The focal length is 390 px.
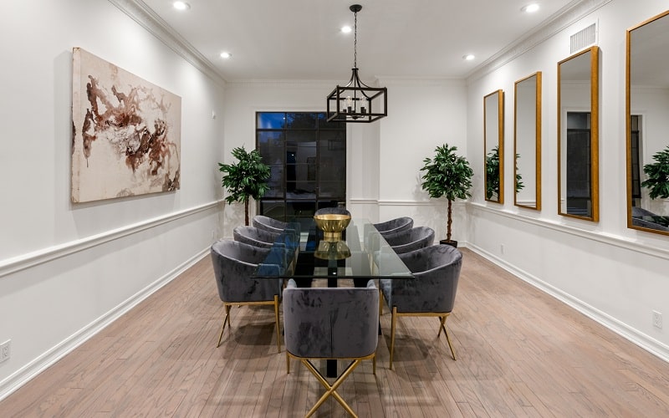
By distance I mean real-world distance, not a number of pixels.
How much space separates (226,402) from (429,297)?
4.79ft

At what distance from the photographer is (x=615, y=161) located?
3471mm

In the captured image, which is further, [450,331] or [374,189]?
[374,189]

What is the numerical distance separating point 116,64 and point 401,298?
10.8 feet

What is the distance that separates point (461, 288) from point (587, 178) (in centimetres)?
180

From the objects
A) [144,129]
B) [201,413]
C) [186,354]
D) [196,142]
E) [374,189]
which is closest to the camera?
[201,413]

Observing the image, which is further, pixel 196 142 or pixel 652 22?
pixel 196 142

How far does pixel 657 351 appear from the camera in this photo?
9.66ft

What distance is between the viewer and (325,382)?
7.24ft

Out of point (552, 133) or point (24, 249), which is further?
point (552, 133)

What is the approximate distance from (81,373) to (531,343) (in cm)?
337

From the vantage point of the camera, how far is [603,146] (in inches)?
142

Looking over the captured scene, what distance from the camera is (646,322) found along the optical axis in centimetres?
310

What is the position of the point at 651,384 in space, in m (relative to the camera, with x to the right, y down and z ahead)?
(2.07, 1.14, 2.53)

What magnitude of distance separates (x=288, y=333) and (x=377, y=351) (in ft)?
3.71

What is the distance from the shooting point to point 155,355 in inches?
114

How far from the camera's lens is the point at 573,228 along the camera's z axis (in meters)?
4.03

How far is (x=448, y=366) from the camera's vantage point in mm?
2756

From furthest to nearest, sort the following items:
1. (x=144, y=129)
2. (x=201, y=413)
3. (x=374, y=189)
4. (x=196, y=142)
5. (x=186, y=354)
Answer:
(x=374, y=189), (x=196, y=142), (x=144, y=129), (x=186, y=354), (x=201, y=413)

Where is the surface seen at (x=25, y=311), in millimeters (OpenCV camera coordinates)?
(-2009, 666, 2518)

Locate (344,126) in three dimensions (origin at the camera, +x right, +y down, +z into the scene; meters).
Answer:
(0.19, -1.59, 7.46)

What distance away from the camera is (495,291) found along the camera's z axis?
4.55m

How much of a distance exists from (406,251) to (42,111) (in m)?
2.98
